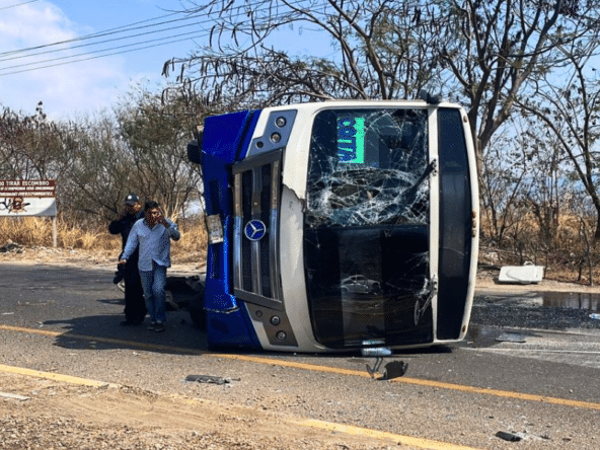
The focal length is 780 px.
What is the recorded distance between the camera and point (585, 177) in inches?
769

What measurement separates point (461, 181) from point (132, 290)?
4.61 meters

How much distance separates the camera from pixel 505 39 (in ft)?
57.9

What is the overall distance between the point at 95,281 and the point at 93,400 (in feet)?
34.9

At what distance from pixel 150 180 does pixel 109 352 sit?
21.0m

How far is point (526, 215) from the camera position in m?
19.8

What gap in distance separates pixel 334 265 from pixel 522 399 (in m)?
2.11

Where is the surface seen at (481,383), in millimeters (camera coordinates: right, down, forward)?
(1539, 1342, 6608)

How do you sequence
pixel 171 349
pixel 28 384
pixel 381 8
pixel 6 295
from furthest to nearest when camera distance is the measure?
pixel 381 8 > pixel 6 295 > pixel 171 349 > pixel 28 384

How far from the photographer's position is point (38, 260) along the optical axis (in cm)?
2354

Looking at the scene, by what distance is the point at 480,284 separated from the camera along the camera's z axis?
51.5 ft

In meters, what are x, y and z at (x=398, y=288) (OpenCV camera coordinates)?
(0.93, 0.59, 7.32)

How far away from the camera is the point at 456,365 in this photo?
7300 mm

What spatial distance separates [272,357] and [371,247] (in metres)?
1.48

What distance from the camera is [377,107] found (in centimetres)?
745

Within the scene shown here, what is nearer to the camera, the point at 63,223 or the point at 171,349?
the point at 171,349

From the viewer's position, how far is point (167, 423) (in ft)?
17.1

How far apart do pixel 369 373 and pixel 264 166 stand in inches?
85.2

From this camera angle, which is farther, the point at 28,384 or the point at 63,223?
the point at 63,223

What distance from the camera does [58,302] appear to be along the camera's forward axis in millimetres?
12283

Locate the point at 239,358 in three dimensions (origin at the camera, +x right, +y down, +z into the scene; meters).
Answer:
(-0.59, 1.30, 7.67)

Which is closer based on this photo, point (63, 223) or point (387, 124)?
point (387, 124)

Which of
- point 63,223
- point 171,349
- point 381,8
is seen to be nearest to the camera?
point 171,349
